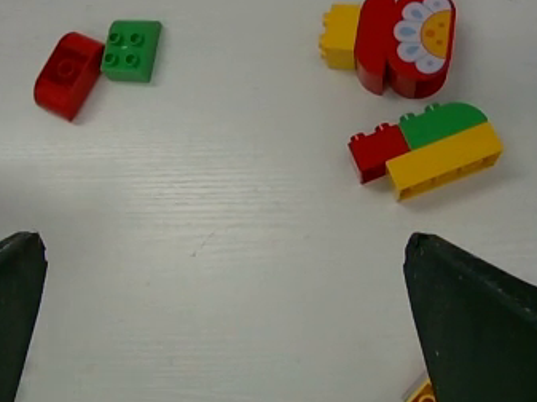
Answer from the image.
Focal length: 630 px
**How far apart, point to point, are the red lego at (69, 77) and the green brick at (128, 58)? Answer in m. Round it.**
The distance is about 0.04 metres.

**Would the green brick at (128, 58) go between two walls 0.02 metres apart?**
No.

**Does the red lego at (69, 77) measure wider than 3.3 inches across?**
No.

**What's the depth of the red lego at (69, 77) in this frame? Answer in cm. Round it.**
Roughly 45 centimetres.

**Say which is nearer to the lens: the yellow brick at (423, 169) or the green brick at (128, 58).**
The yellow brick sits closer.

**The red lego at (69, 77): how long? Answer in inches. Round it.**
My estimate is 2 inches.

